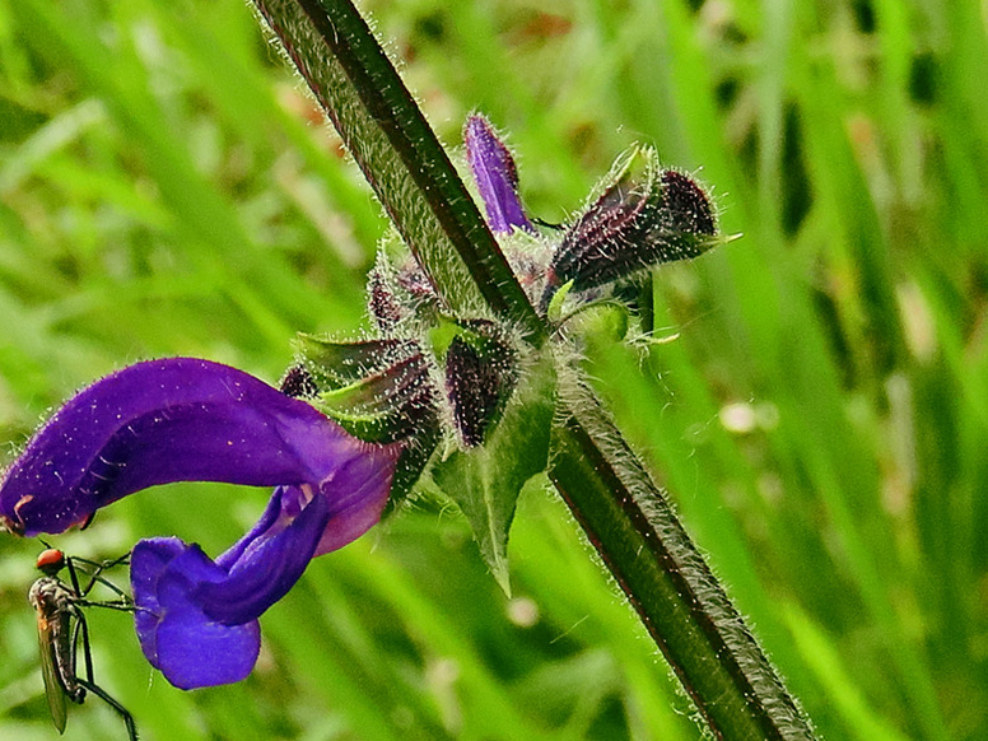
Need depth of the fly from the camera.
1. 0.055 m
2. 0.015 m
3. 0.029 m
4. 0.104 m
4

Estimate depth: the flower upper lip.
1. 0.174 m
2. 0.093 m
2

Distance between the dark flower bud located at (634, 225) and the flower upper lip located at (185, 446) please
1. 0.006 m
2. 0.024 m
3. 0.045 m
4. 0.012 m
2

From the camera, how far is the dark flower bud located at (634, 225)?
1. 0.094 m
2. 0.065 m
1

Give me the depth of point (43, 447).
1. 0.022 m
2. 0.092 m
3. 0.045 m
2

